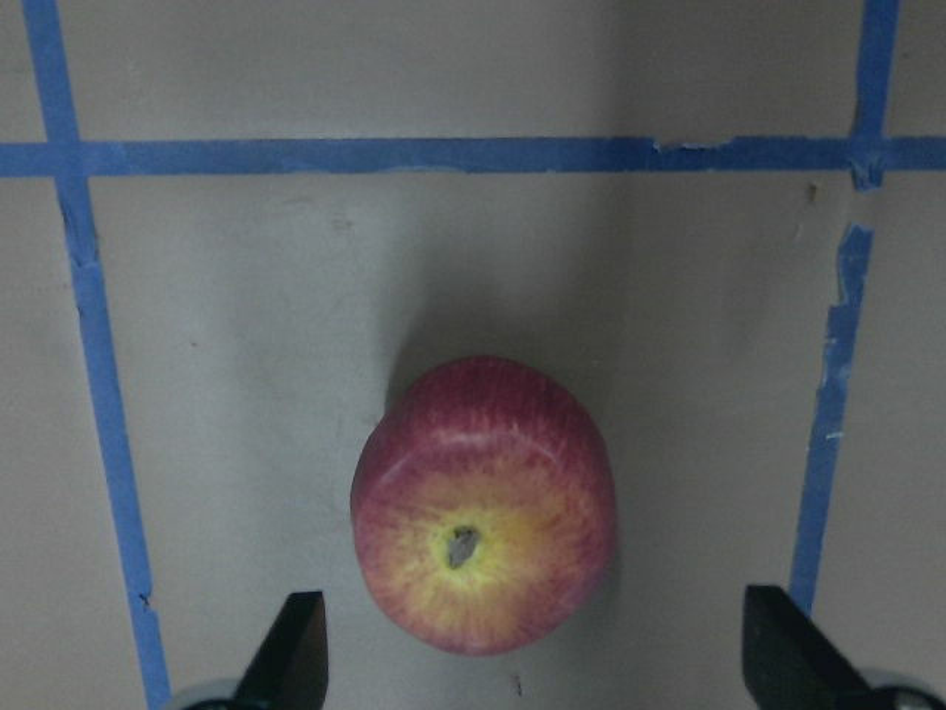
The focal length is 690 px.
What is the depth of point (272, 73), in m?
0.192
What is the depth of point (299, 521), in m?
0.236
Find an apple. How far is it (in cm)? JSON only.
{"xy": [484, 516], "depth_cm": 17.4}
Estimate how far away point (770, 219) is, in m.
0.205
